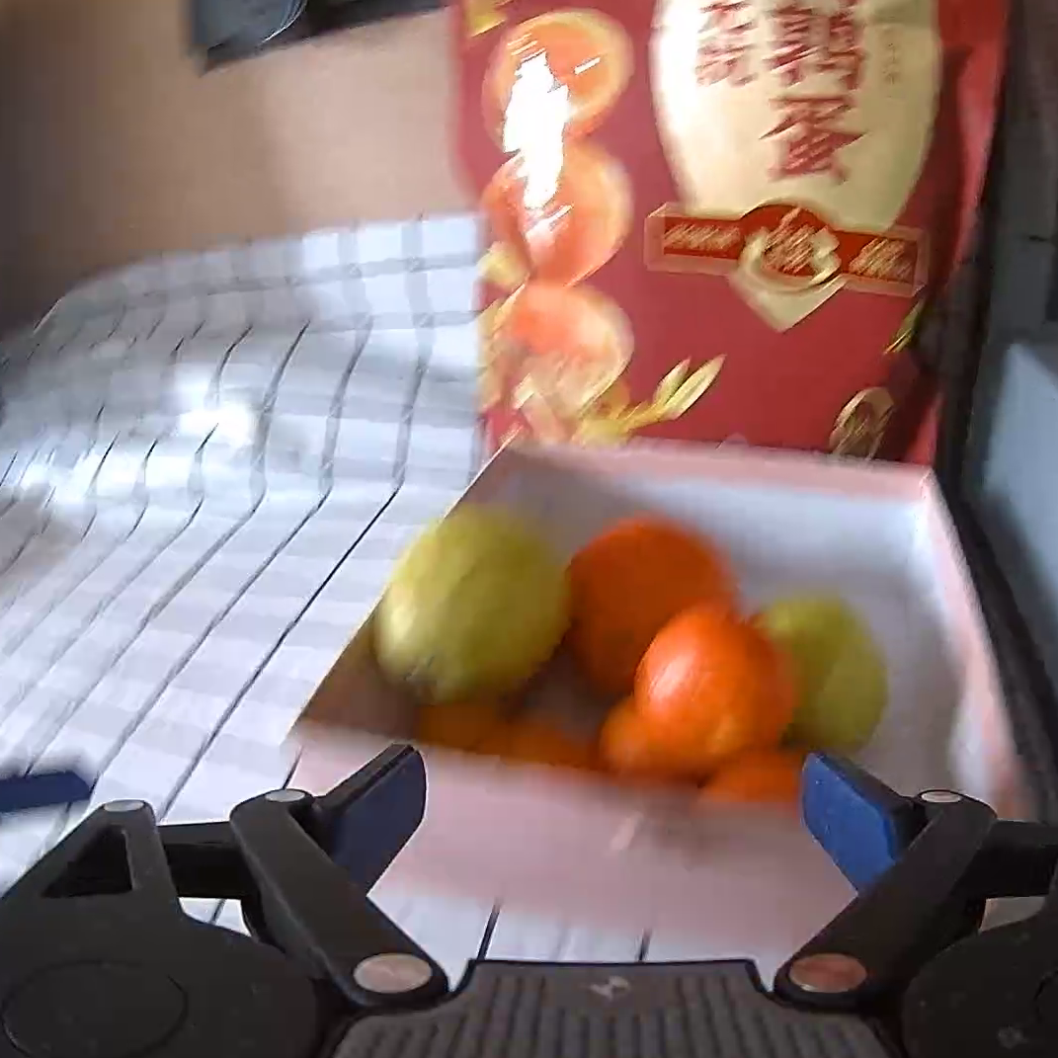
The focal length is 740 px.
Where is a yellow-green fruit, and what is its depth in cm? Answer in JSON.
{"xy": [471, 598], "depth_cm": 20.9}
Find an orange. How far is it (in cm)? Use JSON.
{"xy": [711, 673], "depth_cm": 19.4}
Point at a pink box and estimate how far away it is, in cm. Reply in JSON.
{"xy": [939, 549], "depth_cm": 26.7}
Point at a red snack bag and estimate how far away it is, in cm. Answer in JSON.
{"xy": [730, 183], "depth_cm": 27.1}
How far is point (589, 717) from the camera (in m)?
0.241
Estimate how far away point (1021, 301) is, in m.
0.304
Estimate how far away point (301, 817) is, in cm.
9.1
